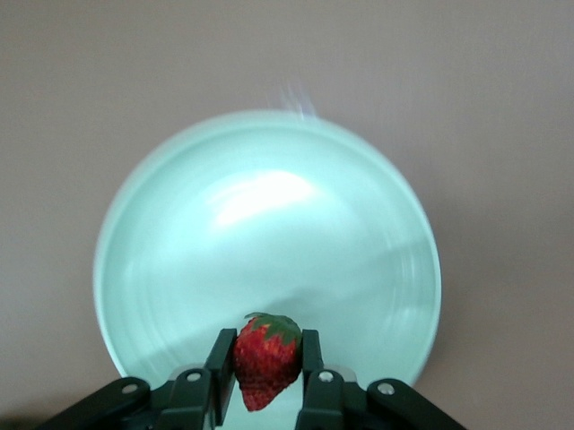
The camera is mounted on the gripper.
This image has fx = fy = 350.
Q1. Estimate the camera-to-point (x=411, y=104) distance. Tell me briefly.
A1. I'd estimate 21.6 centimetres.

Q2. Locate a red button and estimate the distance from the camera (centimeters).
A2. I can't see the red button here.

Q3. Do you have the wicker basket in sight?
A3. no

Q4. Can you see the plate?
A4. yes

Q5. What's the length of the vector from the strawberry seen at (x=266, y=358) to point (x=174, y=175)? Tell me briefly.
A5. Roughly 12.2 centimetres in a straight line.

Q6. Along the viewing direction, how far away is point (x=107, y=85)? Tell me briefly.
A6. Estimated at 22.0 centimetres.

